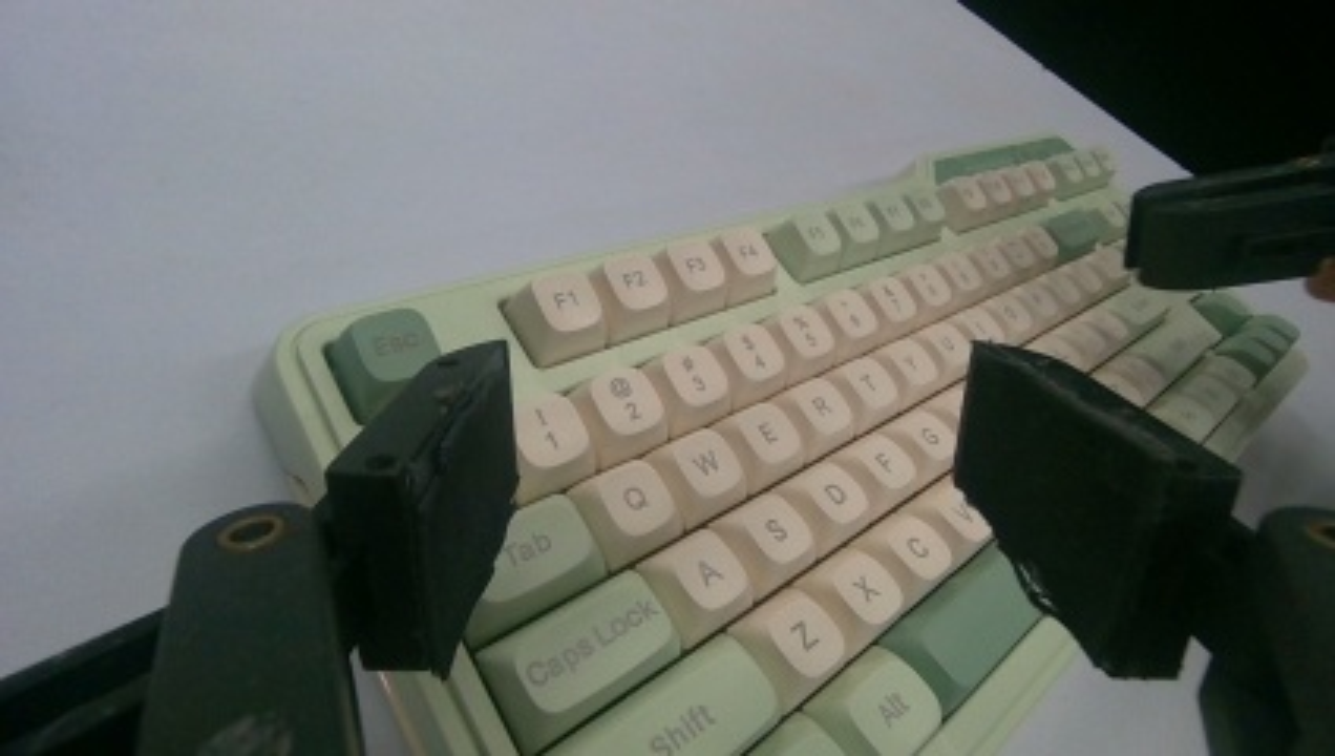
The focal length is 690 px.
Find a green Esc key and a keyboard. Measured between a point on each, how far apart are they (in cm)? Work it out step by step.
Green Esc key: at (382, 348), depth ≈ 12.6 cm
Keyboard: at (754, 600), depth ≈ 13.2 cm
Gap across the image ≈ 8.5 cm
Depth gap = 13.2 - 12.6 = 0.6 cm
Total distance = sqrt(gap across the image^2 + depth gap^2) = sqrt(8.5^2 + 0.6^2) = 8.5 cm
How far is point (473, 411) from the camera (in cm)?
8.0
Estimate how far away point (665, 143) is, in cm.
27.8
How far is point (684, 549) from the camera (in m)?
0.129
